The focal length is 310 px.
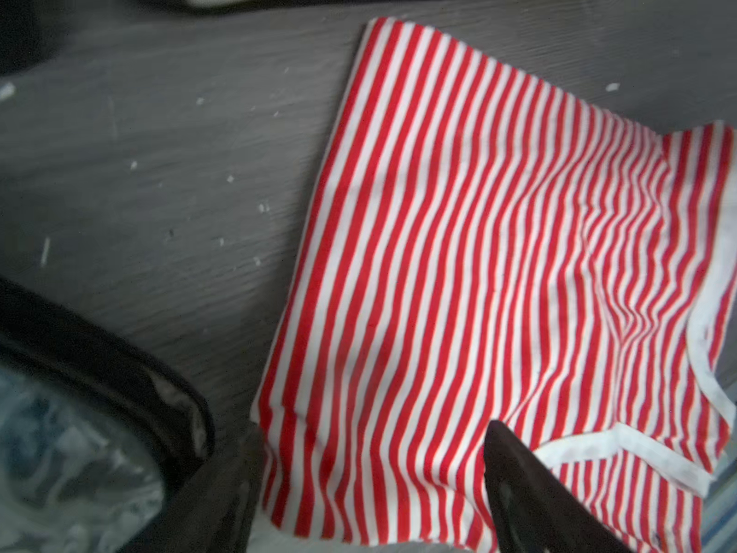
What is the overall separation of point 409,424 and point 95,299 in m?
0.140

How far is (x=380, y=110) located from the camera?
0.483 feet

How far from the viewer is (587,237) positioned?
17.7 cm

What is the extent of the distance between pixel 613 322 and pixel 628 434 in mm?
62

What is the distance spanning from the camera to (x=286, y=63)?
0.463 ft

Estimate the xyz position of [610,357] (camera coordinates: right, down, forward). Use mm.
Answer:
(138, 43, 179)

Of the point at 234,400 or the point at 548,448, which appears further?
the point at 548,448

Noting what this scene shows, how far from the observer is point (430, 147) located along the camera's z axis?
0.154 metres

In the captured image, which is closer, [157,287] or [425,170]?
[157,287]

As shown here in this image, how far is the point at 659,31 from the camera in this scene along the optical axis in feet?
0.731

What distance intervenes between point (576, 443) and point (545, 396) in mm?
32

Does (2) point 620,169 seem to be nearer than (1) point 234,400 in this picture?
No

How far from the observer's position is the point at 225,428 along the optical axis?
127 mm

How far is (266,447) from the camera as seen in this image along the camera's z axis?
12.7cm

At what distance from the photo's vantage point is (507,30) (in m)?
0.177

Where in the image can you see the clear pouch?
[12, 431]

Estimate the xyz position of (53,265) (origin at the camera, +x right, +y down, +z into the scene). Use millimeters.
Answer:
(-116, -4, 113)

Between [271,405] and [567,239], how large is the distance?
172 millimetres

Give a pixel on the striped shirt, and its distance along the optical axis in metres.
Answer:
[514,267], 0.165 metres
